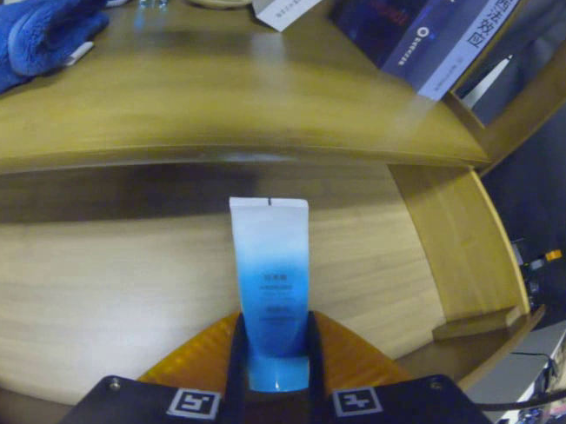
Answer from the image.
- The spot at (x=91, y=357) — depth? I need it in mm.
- 147 millimeters
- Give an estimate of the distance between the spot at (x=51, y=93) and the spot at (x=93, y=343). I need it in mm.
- 199 millimeters
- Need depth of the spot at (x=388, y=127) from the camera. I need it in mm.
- 186 millimeters
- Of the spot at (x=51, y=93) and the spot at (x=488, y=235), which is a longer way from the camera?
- the spot at (x=488, y=235)
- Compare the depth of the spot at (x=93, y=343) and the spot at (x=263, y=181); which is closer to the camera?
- the spot at (x=93, y=343)
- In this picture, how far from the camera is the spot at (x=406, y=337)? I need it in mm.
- 231 millimeters
